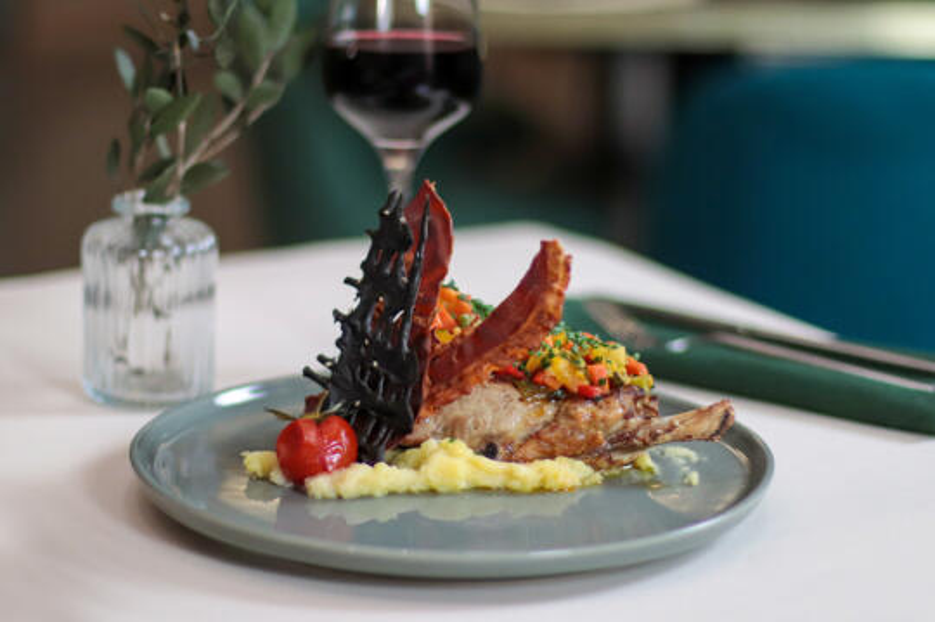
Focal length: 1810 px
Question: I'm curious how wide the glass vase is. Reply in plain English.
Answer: In reality, the glass vase is 6.7 cm wide.

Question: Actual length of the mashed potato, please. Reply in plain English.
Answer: The maximum extent of the mashed potato is roughly 14.7 cm.

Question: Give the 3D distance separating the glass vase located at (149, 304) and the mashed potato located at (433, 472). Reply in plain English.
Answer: The straight-line distance between the glass vase located at (149, 304) and the mashed potato located at (433, 472) is 24.7 cm.

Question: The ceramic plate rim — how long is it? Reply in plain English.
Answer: The length of the ceramic plate rim is about 22.7 cm.

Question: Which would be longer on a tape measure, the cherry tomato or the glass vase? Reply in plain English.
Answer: Setting the cherry tomato against the glass vase, the bigger one is the glass vase.

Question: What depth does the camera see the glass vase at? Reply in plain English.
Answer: The range from the camera to the glass vase is 94.2 cm.

